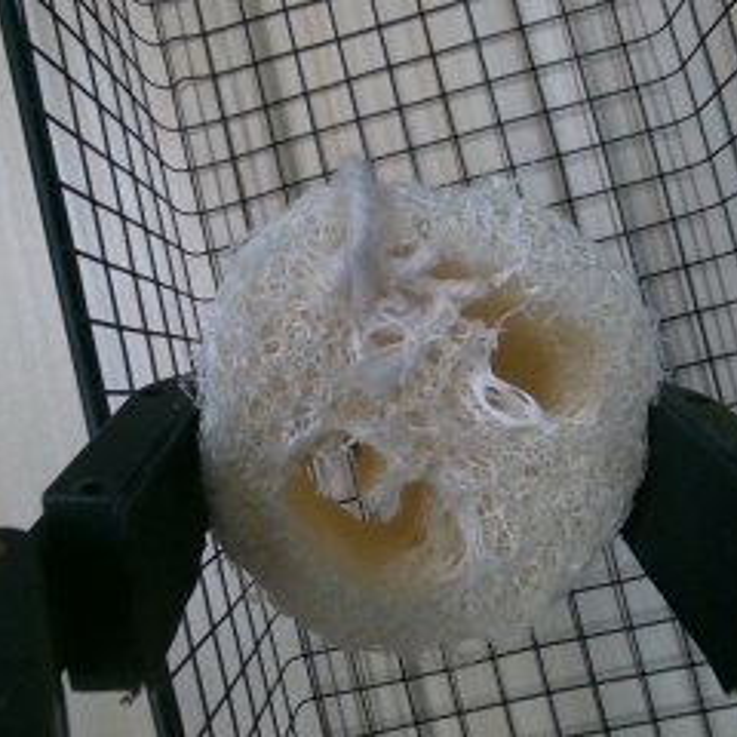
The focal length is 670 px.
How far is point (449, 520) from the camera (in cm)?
7.4
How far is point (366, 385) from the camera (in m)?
0.070
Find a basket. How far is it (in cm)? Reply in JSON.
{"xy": [710, 124], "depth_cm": 18.2}
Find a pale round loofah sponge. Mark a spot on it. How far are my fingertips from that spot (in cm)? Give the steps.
Where the fingertips would meet: at (401, 407), depth ≈ 11.2 cm
Pale round loofah sponge: at (428, 370), depth ≈ 7.1 cm
Ahead = object depth - fingertip depth = 7.1 - 11.2 = -4.1 cm
Right of the fingertips ≈ 0.0 cm
Down from the fingertips ≈ -0.6 cm
Straight-line distance = sqrt(ahead^2 + right^2 + down^2) = sqrt((-4.1)^2 + 0.0^2 + (-0.6)^2) = 4.1 cm
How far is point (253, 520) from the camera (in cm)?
7.4
